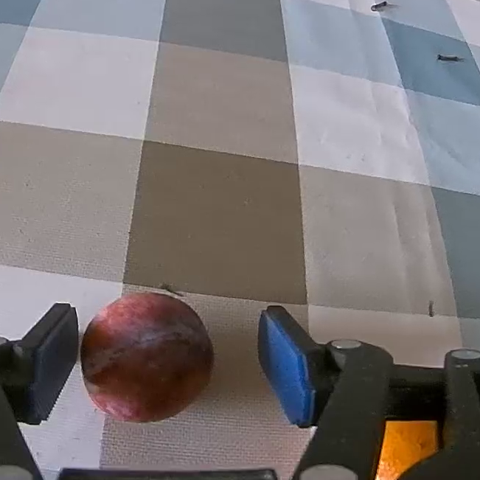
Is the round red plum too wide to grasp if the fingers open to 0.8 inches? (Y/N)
Y
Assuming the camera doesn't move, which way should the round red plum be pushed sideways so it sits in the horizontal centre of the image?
right
